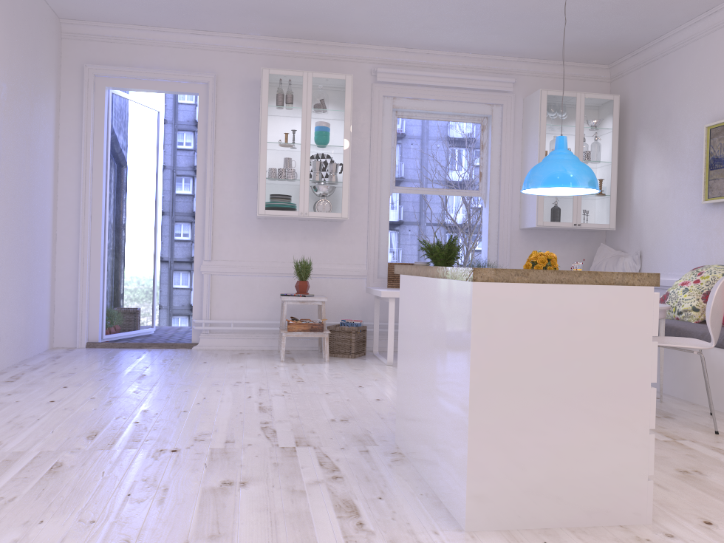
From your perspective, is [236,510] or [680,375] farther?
[680,375]

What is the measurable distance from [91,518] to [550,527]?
1486 mm

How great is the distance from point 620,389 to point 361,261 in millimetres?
4291

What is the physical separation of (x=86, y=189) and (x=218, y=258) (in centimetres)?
132

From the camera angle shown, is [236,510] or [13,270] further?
[13,270]

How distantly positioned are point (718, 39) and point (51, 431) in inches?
214

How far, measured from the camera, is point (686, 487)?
2.59 metres

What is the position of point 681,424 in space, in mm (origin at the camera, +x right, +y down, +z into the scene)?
(1779, 851, 3658)

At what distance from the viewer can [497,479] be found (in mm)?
2111

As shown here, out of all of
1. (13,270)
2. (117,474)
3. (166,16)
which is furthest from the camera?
(166,16)

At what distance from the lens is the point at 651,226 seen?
5993mm

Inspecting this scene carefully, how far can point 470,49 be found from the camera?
631cm

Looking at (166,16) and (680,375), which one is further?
(166,16)

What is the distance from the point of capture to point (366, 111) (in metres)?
6.33

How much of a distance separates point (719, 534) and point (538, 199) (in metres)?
4.39

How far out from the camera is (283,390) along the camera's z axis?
427 centimetres

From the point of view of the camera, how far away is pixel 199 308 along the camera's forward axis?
20.2ft

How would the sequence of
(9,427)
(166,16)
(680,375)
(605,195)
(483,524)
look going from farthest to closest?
(605,195)
(166,16)
(680,375)
(9,427)
(483,524)

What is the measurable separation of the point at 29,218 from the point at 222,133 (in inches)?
72.7

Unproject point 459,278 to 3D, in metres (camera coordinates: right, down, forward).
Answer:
(0.33, 0.02, 2.21)

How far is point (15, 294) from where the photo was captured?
4.91 metres

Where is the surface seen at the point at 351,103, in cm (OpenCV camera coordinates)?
(-10, -152, 591)

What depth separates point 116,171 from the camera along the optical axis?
6324 millimetres
